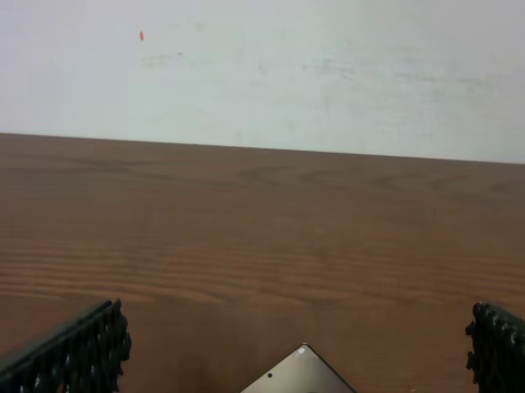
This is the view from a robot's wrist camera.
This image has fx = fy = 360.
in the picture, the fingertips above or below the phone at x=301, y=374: above
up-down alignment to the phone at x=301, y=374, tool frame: down: 16 cm
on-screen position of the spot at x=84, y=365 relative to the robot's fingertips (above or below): below
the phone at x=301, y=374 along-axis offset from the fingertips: 10 cm
